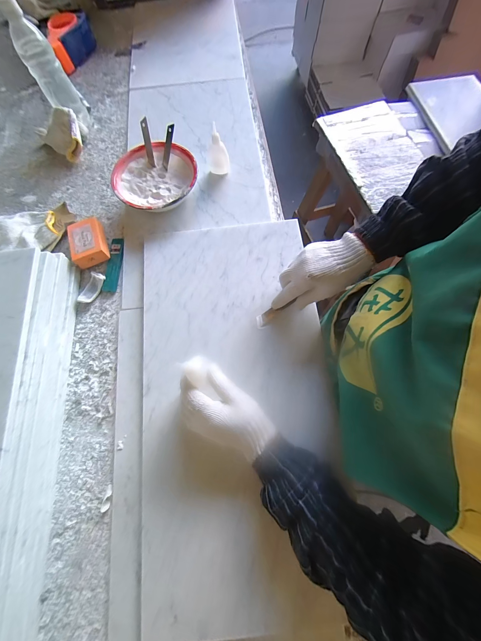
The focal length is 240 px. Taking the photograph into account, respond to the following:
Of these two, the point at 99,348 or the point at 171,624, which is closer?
the point at 171,624

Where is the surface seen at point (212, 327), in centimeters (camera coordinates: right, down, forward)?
(-4.8, 1.3, 41.8)

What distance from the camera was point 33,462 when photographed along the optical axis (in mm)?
348

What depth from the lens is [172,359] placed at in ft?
1.332

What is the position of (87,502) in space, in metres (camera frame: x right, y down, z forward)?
(-0.230, 0.274, 0.367)

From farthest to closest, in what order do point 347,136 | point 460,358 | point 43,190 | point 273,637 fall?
point 347,136, point 43,190, point 273,637, point 460,358

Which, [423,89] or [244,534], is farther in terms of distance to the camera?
[423,89]

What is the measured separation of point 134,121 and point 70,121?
5.55 inches

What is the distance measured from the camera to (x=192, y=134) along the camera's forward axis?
567mm

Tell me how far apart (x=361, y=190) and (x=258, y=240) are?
46.2cm

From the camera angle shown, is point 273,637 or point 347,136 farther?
point 347,136

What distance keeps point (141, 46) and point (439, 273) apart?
99.0 cm

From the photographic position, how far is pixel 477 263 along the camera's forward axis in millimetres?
175

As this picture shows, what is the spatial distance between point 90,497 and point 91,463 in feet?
0.150

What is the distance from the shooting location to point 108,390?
41.5cm

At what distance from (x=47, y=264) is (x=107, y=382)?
222 mm

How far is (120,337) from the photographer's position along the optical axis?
1.421 ft

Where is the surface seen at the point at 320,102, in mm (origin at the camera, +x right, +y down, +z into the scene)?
(492, -1341, 1491)

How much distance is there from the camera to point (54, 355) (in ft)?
1.313

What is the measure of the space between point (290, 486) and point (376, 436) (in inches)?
4.76

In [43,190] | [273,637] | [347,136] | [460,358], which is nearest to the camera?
[460,358]

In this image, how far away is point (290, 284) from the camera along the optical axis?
367 millimetres

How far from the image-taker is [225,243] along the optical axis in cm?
46.8
